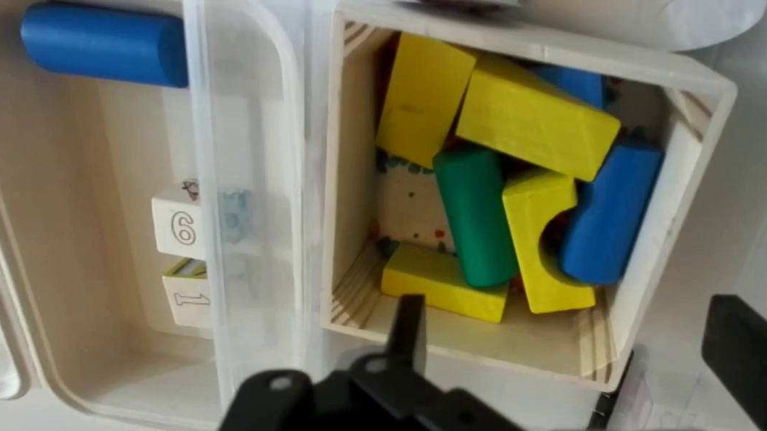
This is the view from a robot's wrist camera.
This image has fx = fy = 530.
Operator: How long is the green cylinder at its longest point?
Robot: ~2.5 inches
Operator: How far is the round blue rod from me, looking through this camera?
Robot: ~8.8 inches
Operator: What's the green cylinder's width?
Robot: ~1.0 inches
